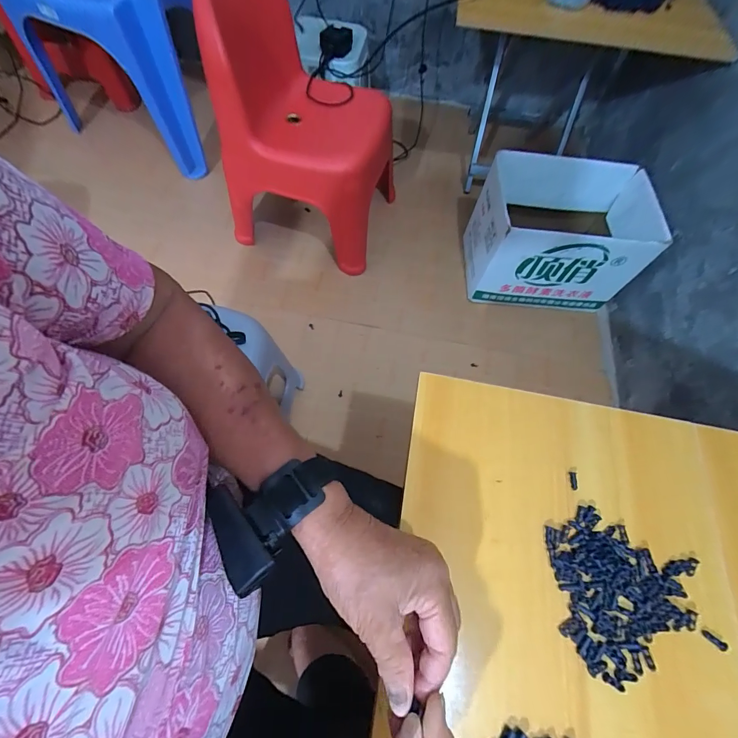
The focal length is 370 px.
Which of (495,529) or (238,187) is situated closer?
(495,529)

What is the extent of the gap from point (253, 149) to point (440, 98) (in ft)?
4.067

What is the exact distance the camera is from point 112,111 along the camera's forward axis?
120.8 centimetres

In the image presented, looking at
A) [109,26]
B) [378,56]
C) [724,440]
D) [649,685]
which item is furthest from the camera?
[378,56]

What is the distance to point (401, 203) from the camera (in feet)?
4.260

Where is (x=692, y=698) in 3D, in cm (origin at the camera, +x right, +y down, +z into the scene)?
(25.5, 26.1, 28.9)

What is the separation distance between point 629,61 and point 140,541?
1853 mm

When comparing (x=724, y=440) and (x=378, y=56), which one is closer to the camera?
(x=724, y=440)

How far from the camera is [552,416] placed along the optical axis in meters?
0.389

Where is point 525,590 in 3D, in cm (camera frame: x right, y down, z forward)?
(13.6, 19.2, 31.8)

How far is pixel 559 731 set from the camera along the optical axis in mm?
276

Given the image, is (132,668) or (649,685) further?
(649,685)

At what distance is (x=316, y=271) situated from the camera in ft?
3.499

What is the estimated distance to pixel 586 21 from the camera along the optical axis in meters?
0.906

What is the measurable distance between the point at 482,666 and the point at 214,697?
200 millimetres

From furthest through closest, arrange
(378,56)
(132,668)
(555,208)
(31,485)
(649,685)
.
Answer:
(378,56), (555,208), (649,685), (132,668), (31,485)

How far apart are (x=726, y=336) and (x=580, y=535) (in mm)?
655

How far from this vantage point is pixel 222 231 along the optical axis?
1.107m

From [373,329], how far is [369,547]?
0.817 m

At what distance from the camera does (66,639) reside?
0.157 meters

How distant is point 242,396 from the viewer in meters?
0.263

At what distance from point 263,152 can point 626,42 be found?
3.206ft

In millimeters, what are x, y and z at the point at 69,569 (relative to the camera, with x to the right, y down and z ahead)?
(-126, 84, 154)
